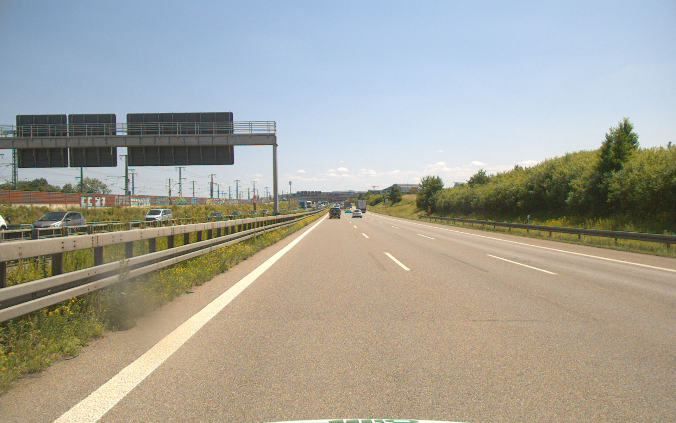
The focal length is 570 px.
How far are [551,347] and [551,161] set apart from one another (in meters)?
57.3

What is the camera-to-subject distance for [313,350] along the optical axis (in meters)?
6.39

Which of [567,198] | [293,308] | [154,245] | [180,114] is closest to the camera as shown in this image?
[293,308]

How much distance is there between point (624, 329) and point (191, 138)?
43.7m

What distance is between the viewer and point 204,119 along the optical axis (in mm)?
48677

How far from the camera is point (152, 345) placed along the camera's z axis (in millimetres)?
6532

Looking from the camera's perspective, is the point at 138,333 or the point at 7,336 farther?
the point at 138,333

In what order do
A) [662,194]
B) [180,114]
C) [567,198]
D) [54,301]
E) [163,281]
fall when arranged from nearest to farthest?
[54,301] < [163,281] < [662,194] < [180,114] < [567,198]

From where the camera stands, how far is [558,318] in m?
8.43

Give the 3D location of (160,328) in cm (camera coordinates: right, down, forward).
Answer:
(-239, 150, 741)

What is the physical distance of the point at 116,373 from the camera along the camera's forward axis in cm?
535

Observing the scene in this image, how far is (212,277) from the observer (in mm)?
12514

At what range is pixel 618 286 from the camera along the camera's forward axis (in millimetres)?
12209

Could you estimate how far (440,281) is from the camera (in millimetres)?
12724

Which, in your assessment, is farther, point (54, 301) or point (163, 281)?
point (163, 281)

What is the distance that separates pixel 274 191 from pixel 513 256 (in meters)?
29.6

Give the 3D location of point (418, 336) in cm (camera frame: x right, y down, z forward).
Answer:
(94, 153, 711)

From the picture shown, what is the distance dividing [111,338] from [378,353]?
10.6 feet

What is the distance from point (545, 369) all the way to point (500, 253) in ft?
54.5

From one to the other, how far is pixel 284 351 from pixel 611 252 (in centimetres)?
2054

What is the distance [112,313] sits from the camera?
7.22 m

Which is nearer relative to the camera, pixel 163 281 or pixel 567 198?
pixel 163 281

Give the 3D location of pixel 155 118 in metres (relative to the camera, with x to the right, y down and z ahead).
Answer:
(-16.07, -7.26, 48.69)
